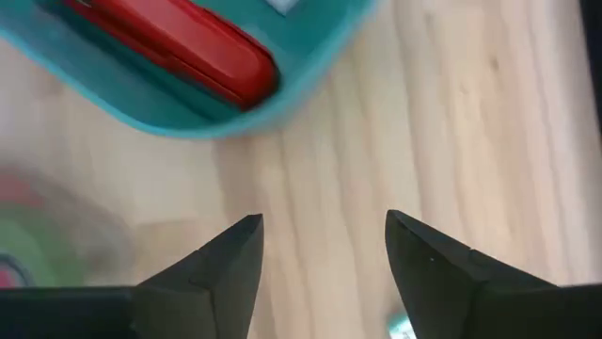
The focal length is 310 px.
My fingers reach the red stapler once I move 8 cm to the left, 7 cm up and 9 cm forward.
